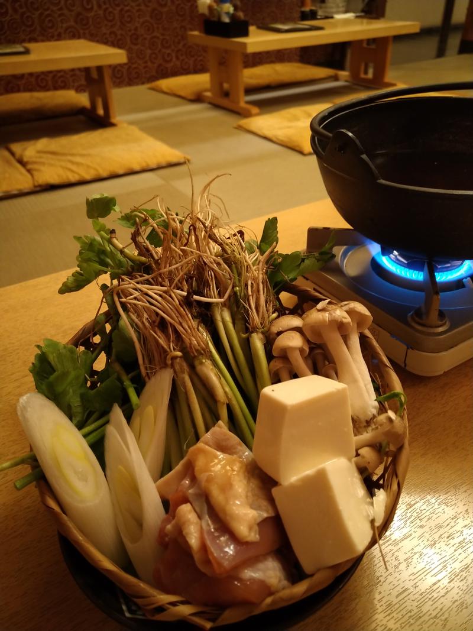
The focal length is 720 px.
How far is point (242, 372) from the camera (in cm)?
45.8
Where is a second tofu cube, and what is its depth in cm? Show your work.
Pixel: (302, 426)
Endpoints: (261, 467), (345, 385)
Span in the image = √((345 - 261)² + (467 - 385)²) = 117 px
True span ≈ 5.8 cm
Depth = focal length · true span / span in the image = 720 · 5.8 / 117 = 35.7 cm
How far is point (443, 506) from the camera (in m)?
0.42
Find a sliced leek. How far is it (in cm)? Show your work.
Pixel: (133, 497)
Endpoints: (114, 405), (152, 583)
Span in the image = √((152 - 114)² + (583 - 405)²) = 182 px
True span ≈ 9.7 cm
Depth = focal length · true span / span in the image = 720 · 9.7 / 182 = 38.4 cm
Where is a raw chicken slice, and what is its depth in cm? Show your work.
Pixel: (222, 587)
Endpoints: (154, 575), (289, 583)
Span in the image = √((289 - 154)² + (583 - 575)²) = 135 px
True span ≈ 6.3 cm
Depth = focal length · true span / span in the image = 720 · 6.3 / 135 = 33.6 cm
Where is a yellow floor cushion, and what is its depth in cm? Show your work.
Pixel: (249, 78)
Endpoints: (148, 86), (333, 70)
Span in the image = √((333 - 148)² + (86 - 70)²) = 186 px
True span ≈ 52.9 cm
Depth = focal length · true span / span in the image = 720 · 52.9 / 186 = 204.8 cm
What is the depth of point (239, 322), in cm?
48.0
